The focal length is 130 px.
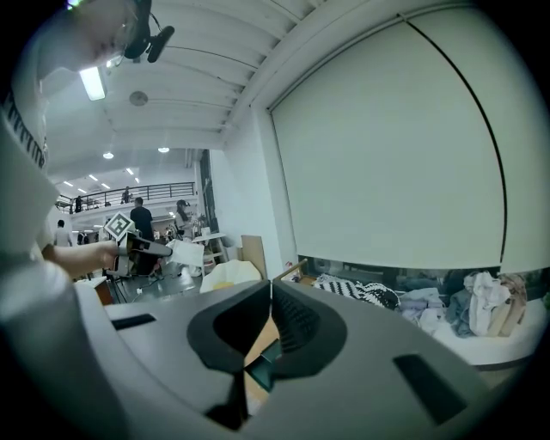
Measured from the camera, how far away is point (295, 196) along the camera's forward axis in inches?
53.18

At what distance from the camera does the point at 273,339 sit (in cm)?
69.0

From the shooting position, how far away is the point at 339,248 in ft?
3.407

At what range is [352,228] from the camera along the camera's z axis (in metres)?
0.921

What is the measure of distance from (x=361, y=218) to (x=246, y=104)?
1909 mm

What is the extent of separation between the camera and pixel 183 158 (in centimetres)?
576.4

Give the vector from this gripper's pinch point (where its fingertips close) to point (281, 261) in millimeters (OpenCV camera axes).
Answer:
(111, 398, 1258)

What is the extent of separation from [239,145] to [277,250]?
159.5 centimetres

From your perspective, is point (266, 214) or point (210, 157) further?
point (210, 157)

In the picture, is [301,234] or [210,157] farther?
[210,157]

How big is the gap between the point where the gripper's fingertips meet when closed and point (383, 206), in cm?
98.8

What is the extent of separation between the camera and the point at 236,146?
184.0 cm

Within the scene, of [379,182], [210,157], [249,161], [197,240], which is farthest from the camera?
[210,157]

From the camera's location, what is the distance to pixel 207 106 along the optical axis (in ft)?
4.660

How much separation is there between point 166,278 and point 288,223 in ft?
10.032

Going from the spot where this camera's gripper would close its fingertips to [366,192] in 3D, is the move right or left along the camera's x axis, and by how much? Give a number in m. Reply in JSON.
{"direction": "right", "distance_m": 0.683}

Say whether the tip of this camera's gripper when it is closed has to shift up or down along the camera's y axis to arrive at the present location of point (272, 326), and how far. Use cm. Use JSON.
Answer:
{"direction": "down", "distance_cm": 74.0}

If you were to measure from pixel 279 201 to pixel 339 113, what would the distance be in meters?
1.000

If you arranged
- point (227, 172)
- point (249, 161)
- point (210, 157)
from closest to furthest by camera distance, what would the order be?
point (249, 161) < point (227, 172) < point (210, 157)

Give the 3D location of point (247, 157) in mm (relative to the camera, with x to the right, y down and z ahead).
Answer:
(-330, -832, 1621)

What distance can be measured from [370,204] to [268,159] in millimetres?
1080

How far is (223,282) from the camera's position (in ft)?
5.864

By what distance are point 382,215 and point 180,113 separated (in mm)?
2712

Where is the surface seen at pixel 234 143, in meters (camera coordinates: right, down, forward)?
(-0.615, -1.246, 1.908)

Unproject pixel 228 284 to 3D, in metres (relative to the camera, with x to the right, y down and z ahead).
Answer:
(-0.646, 0.949, 1.761)

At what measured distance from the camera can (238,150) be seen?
71.23 inches

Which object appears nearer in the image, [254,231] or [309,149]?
[309,149]
